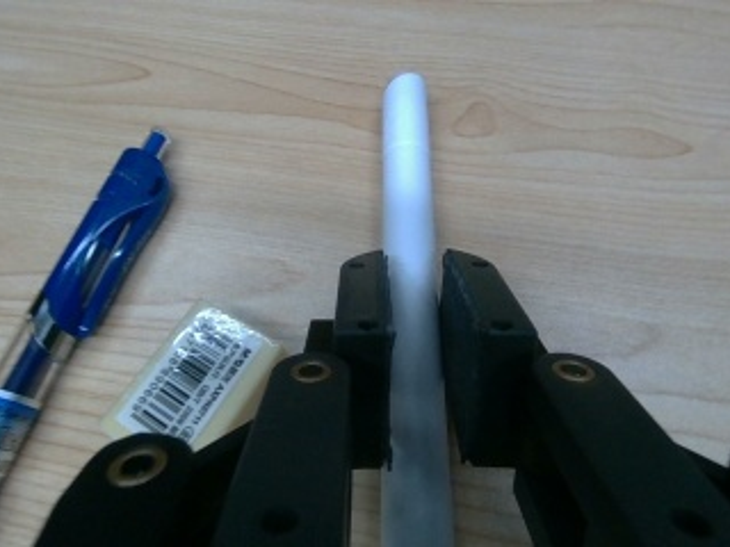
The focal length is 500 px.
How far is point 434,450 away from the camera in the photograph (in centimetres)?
8.2

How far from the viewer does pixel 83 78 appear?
0.159 metres

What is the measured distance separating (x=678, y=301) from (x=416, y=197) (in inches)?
2.59

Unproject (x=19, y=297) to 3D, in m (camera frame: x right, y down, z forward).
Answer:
(-0.086, 0.006, 0.122)

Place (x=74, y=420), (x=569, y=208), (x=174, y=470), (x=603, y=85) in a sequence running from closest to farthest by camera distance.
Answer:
(x=174, y=470) < (x=74, y=420) < (x=569, y=208) < (x=603, y=85)

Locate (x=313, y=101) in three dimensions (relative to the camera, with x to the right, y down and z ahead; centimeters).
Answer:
(-1.5, -5.2, 14.9)

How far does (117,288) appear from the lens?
4.70 inches

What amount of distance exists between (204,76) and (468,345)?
5.03 inches

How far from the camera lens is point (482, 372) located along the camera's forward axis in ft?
0.243

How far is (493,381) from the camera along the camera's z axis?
74mm

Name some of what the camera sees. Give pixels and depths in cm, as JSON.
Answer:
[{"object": "eraser", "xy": [192, 374], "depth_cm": 9.7}, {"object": "blue pen", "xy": [62, 331], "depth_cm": 10.8}, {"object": "white pen", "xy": [411, 215], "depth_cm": 10.3}]

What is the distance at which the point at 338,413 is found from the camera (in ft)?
0.209

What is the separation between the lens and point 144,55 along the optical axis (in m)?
0.163

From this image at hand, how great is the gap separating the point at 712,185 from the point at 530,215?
49 millimetres

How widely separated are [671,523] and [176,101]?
15.7cm

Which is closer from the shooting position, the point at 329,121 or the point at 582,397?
the point at 582,397

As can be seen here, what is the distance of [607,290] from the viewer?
0.381 ft
